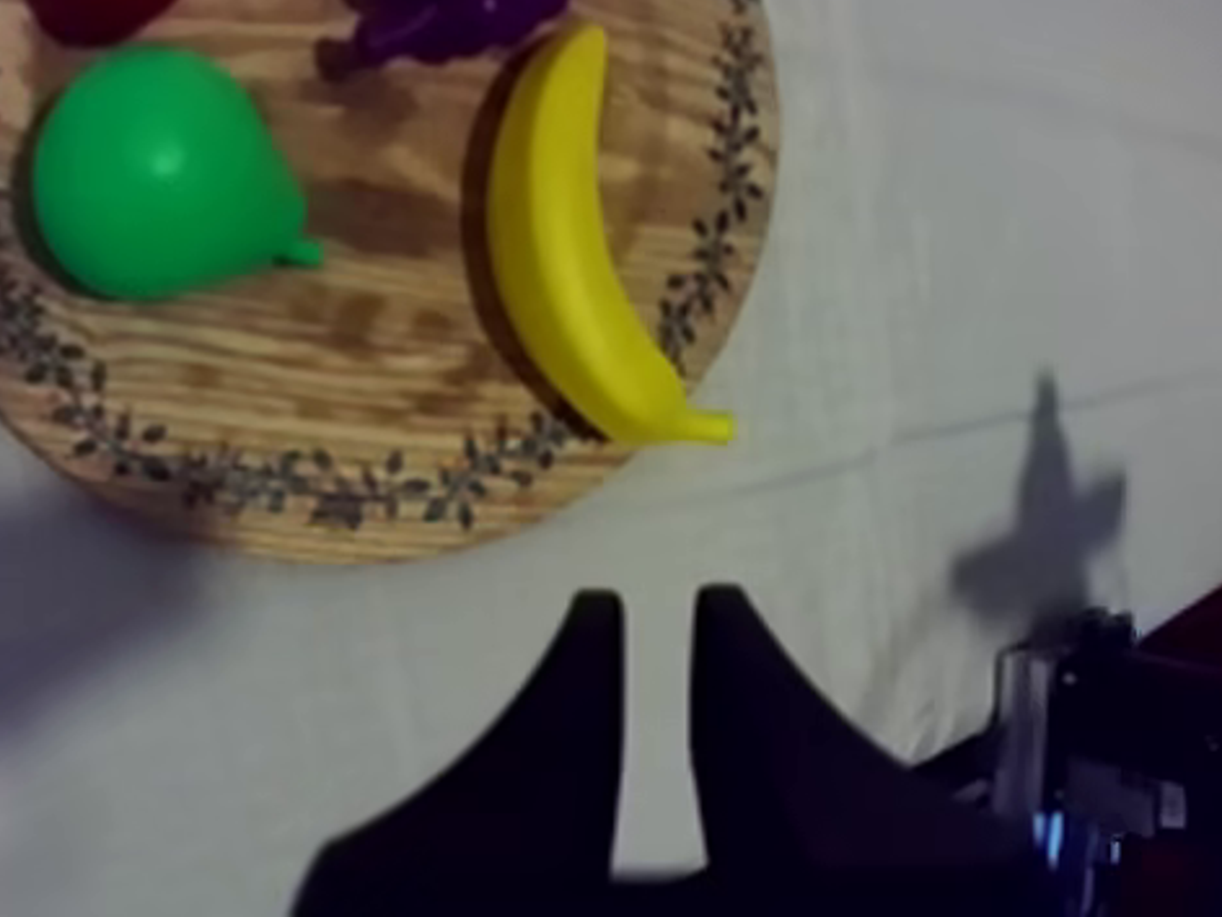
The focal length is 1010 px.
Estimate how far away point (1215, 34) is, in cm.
69.0
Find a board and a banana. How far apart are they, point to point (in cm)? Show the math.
Board: at (293, 449), depth ≈ 30.7 cm
Banana: at (563, 255), depth ≈ 32.1 cm
Difference across the image ≈ 10.6 cm
Depth difference = 32.1 - 30.7 = 1.4 cm
Distance = √(difference across the image² + depth difference²) = √(10.6² + 1.4²) = 10.7 cm
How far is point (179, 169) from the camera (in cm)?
24.2
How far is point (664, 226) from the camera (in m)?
0.368
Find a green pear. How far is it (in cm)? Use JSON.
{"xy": [151, 174], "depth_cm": 23.8}
